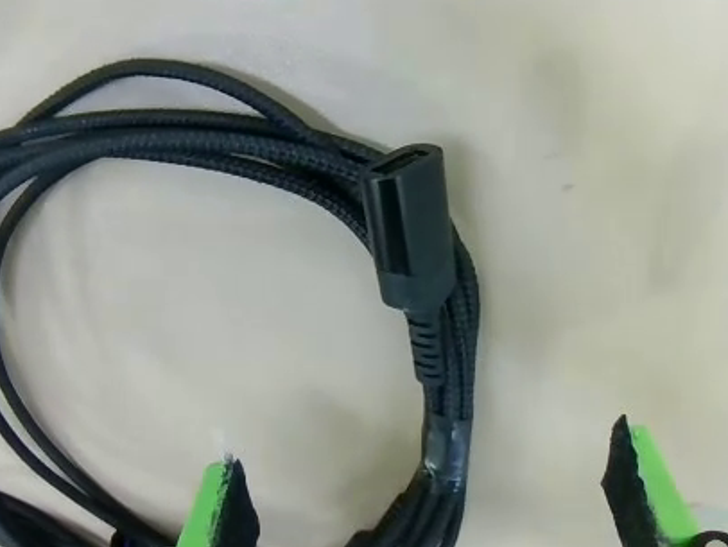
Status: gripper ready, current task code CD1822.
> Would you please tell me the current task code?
CD1822
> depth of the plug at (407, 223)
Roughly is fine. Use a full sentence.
From where the picture was taken, the plug at (407, 223) is about 0.12 metres away.
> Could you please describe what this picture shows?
A coiled black braided cable with a rectangular connector end lies on a pale surface, with the green and black tips of a gripper visible at the bottom edge.
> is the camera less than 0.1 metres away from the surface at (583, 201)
No
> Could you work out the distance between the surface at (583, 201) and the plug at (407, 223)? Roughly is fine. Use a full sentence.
The segment joining the surface at (583, 201) and the plug at (407, 223) has a length of 0.05 metres.
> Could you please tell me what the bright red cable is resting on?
The cable is actually black, and it is resting on a pale, off-white surface.
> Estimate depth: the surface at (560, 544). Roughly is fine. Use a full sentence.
The distance from the camera to the surface at (560, 544) is 0.19 metres.
